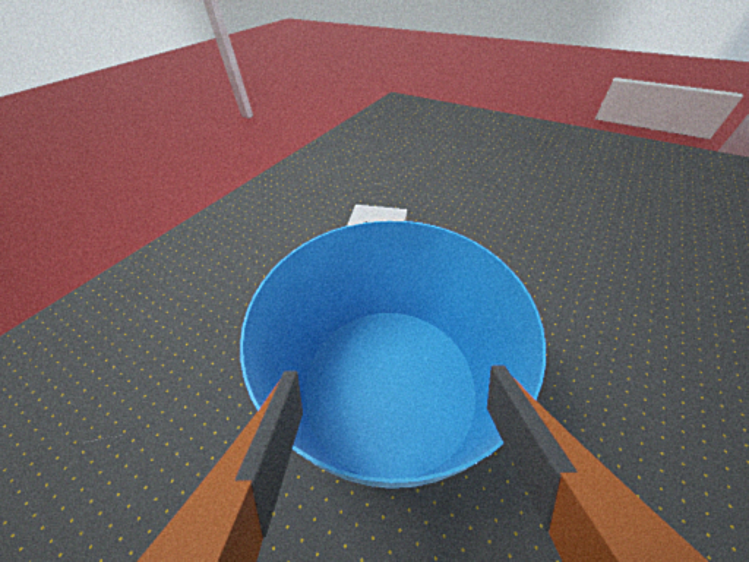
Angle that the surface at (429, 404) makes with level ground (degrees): 0
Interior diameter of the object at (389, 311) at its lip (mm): 151
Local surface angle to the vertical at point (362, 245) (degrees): 5
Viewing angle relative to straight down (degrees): 41
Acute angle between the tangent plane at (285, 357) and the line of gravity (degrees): 10
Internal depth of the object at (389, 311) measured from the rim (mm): 90
